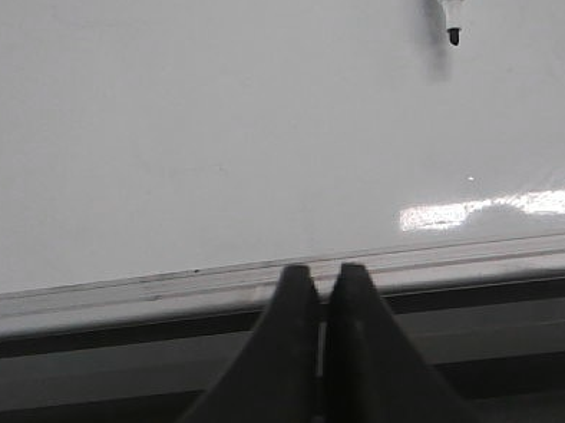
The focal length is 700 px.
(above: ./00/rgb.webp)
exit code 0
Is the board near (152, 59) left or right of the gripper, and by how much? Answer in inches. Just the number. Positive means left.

3.1

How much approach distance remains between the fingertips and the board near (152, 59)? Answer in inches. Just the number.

9.3

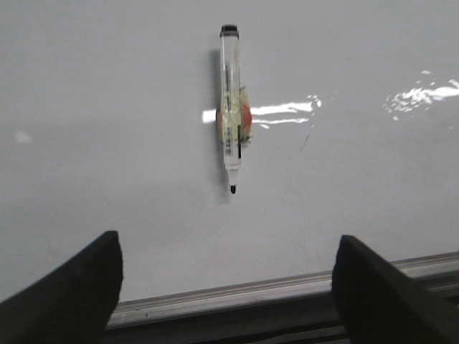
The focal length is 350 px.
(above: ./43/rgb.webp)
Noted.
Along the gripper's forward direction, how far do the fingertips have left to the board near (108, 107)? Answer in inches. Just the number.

7.5

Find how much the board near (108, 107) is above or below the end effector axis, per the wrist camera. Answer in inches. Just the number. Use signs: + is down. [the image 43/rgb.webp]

-0.3

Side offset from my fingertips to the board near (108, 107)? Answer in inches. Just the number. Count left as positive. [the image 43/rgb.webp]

3.8

